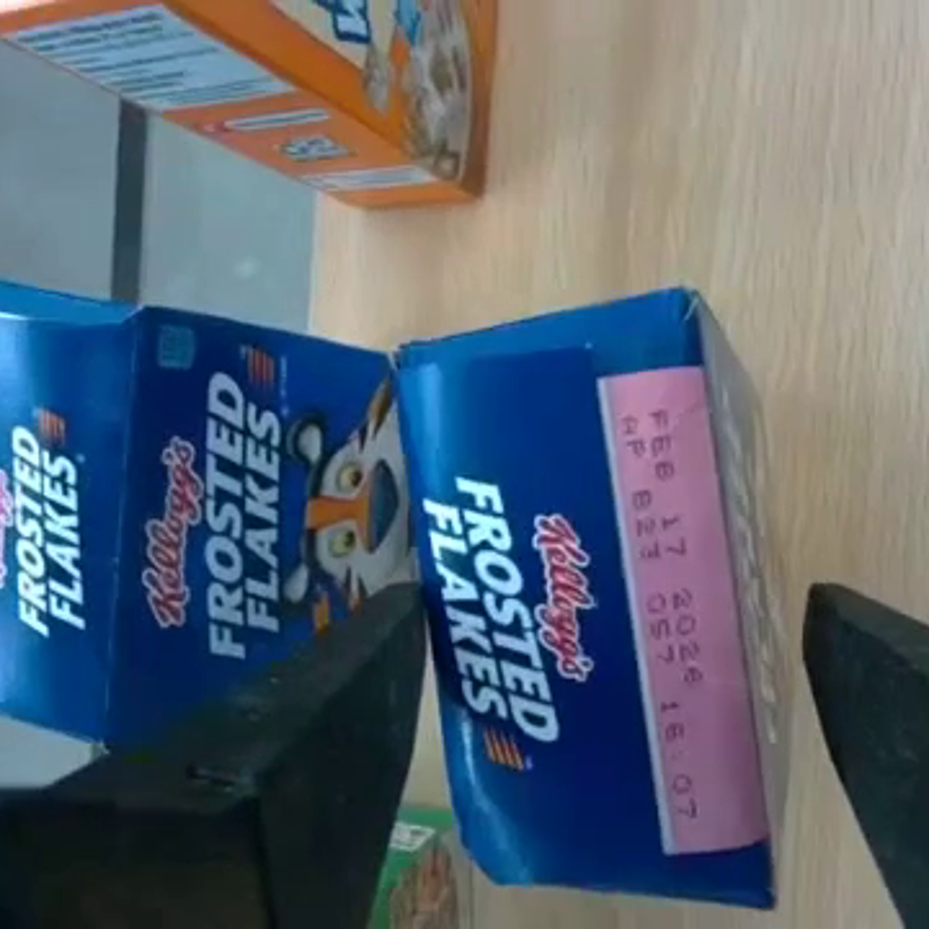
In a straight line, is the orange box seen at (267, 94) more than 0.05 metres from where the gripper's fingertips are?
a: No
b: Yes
b: Yes
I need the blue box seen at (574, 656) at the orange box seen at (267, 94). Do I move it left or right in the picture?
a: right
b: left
b: left
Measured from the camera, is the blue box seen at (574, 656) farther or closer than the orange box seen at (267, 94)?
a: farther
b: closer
b: closer
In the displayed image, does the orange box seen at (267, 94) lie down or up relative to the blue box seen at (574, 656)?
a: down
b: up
b: up
